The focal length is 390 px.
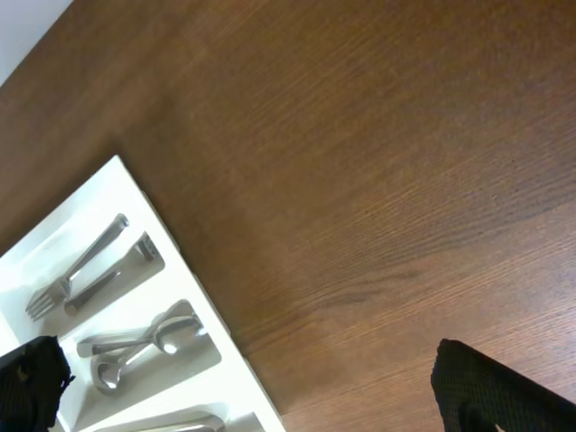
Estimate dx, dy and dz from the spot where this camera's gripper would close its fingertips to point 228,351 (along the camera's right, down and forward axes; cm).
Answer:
(-4.4, 8.8, 25.6)

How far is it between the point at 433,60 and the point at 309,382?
0.312m

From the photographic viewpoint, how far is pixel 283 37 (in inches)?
13.66

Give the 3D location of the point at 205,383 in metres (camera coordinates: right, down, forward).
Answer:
(-0.080, 0.162, 0.370)

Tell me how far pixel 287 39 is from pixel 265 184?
0.131 meters

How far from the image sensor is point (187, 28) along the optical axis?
36.8 cm

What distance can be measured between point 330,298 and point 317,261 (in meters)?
0.037

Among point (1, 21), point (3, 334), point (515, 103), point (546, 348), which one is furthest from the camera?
point (3, 334)

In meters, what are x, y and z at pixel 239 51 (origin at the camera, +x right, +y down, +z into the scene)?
(-0.046, -0.154, 0.359)

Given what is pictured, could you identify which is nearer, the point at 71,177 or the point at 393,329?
the point at 393,329

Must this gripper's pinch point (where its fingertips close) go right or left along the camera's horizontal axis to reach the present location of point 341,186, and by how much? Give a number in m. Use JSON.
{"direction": "right", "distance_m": 0.057}

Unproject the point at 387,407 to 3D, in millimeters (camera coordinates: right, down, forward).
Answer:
(91, 179, 374)

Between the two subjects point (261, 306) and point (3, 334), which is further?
point (3, 334)

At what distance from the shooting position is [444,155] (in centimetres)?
33.0

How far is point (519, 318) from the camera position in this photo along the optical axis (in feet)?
1.100

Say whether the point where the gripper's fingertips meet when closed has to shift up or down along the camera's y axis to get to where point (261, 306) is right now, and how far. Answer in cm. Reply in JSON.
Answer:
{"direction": "down", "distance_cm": 5.7}

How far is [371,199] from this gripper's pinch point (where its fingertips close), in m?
0.273

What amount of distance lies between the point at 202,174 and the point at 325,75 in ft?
0.493

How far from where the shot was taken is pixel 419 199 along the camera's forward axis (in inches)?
13.40

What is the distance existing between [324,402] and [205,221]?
215mm

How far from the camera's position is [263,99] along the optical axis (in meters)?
0.360

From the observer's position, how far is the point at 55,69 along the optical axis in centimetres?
41.1

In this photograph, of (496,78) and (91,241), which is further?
(91,241)

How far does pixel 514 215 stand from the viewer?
325mm

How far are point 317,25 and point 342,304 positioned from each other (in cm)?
25.0

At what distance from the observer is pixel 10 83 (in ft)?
1.413

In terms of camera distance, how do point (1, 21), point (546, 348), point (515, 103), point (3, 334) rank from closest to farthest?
1. point (515, 103)
2. point (546, 348)
3. point (1, 21)
4. point (3, 334)
